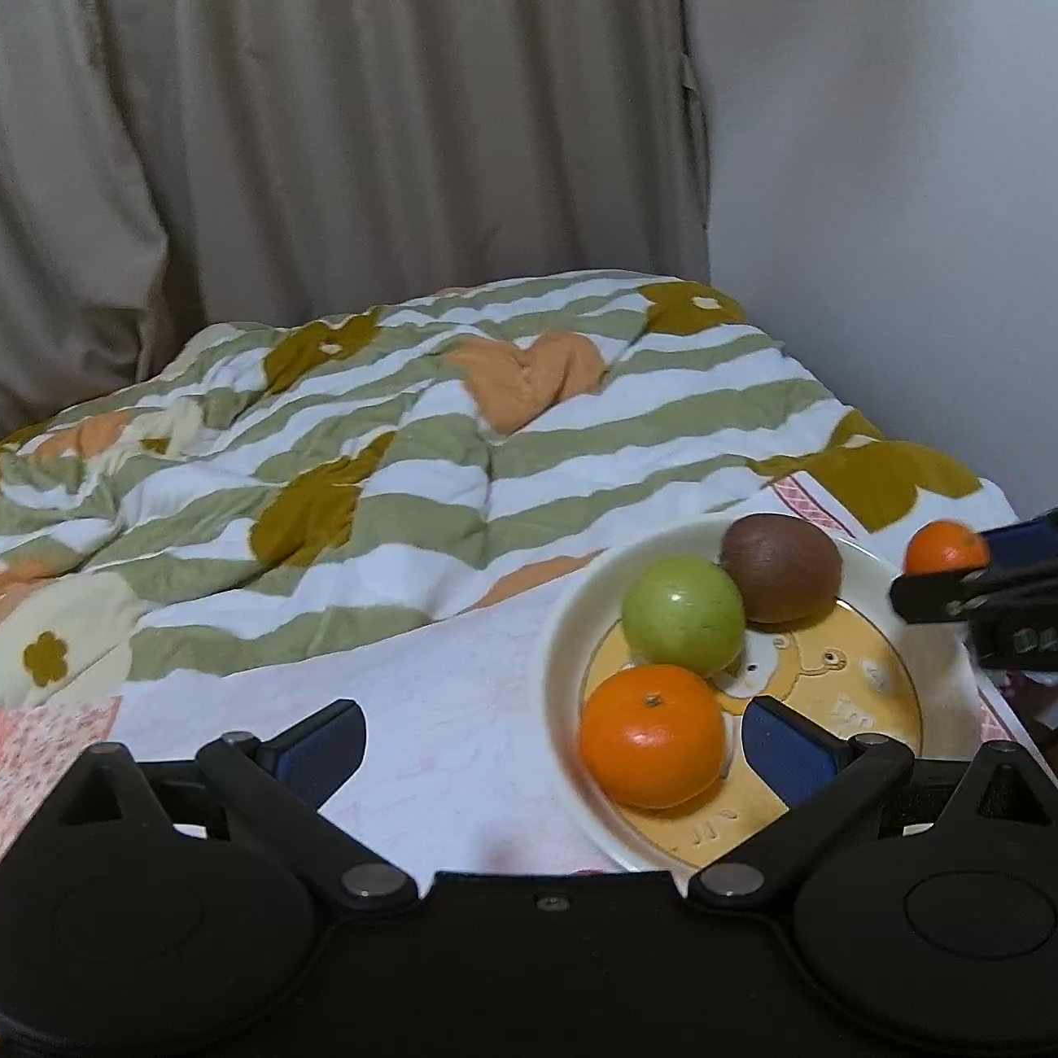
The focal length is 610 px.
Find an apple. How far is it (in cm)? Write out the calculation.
Position in the image: (684, 611)
Endpoints: (624, 596), (745, 628)
Apparent size = sqrt((745 - 624)^2 + (628 - 596)^2) = 125 px
Physical size ≈ 5.5 cm
Depth = focal length * physical size / apparent size = 610 * 5.5 / 125 = 26.8 cm
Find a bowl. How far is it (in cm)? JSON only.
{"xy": [928, 655], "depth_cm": 25.0}
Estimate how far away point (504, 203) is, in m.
1.127
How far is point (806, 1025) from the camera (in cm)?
3.9
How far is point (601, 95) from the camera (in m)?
0.985
